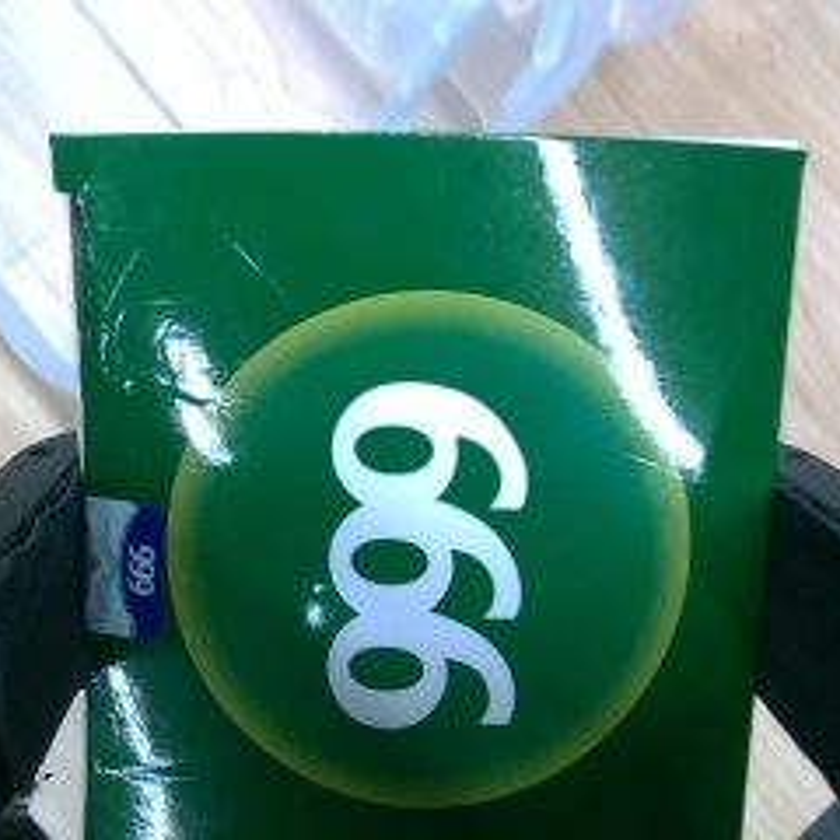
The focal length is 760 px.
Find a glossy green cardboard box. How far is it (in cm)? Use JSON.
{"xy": [432, 372], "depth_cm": 7.7}
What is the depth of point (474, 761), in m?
0.081
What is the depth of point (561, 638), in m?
0.079
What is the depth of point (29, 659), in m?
0.071
